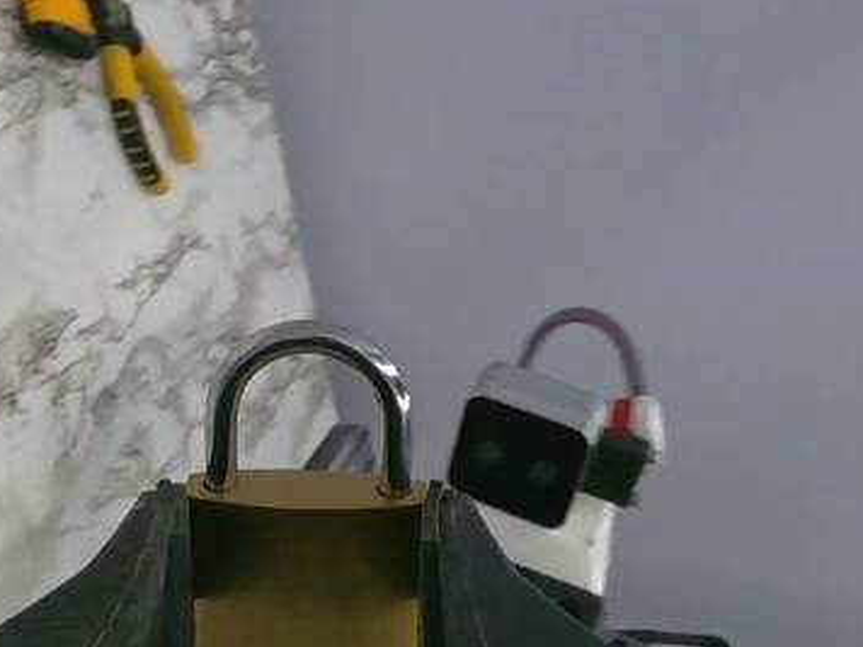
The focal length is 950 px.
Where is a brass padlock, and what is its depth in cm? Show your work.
Pixel: (306, 558)
Edge pixels: (187, 496), (423, 496)
Span in the image = 423 - 187 = 236 px
Real span: about 3.5 cm
Depth = focal length * real span / span in the image = 950 * 3.5 / 236 = 14.1 cm
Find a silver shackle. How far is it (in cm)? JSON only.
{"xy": [299, 335], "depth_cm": 13.6}
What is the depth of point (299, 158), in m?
0.752
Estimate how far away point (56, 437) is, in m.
0.464
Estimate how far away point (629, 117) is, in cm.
67.0
